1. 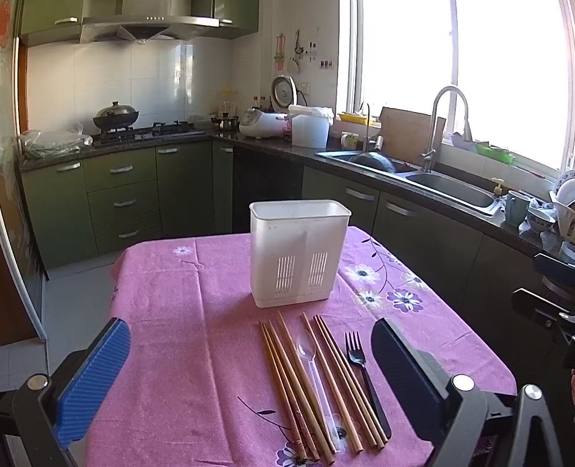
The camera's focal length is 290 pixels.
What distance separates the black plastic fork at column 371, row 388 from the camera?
32.2 cm
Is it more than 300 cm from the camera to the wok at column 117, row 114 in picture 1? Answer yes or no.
No
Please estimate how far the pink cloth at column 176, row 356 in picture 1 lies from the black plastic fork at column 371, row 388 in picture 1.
25.5 cm
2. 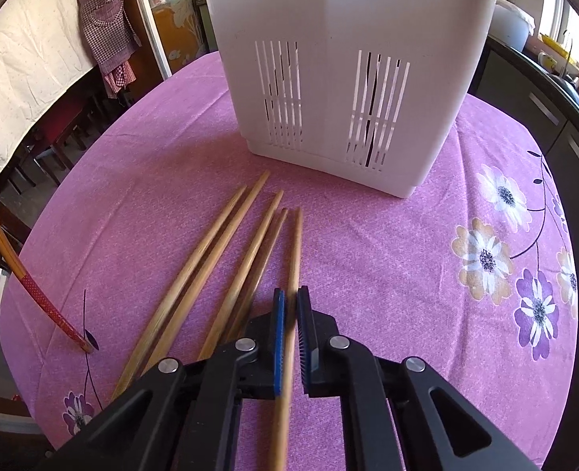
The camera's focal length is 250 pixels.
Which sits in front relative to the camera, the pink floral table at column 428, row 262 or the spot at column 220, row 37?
The spot at column 220, row 37
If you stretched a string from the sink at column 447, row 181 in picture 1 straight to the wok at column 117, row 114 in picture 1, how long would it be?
186.8 cm
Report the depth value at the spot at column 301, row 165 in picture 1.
126.7 cm
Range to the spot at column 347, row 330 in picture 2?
11.8 cm
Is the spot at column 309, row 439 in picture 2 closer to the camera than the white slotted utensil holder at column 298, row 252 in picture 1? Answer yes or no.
Yes
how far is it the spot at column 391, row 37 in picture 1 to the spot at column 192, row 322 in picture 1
181.7 cm
